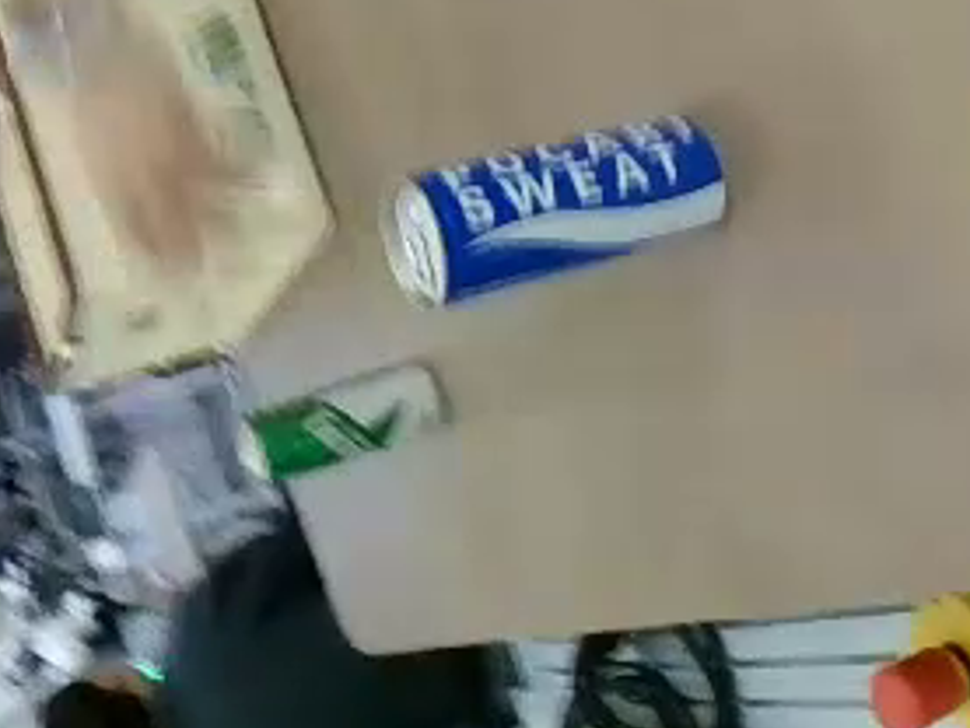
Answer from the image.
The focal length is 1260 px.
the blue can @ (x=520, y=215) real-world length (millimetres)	139
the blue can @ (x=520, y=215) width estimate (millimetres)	51
